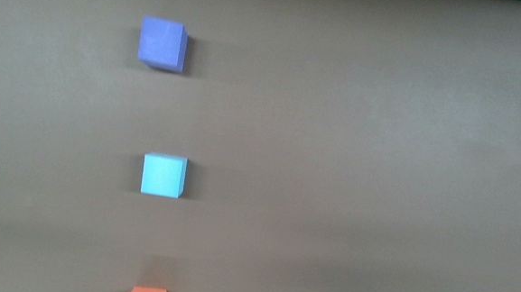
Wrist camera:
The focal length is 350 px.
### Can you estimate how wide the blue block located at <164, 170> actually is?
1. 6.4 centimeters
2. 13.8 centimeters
1.

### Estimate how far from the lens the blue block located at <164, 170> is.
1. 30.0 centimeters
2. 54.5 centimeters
2.

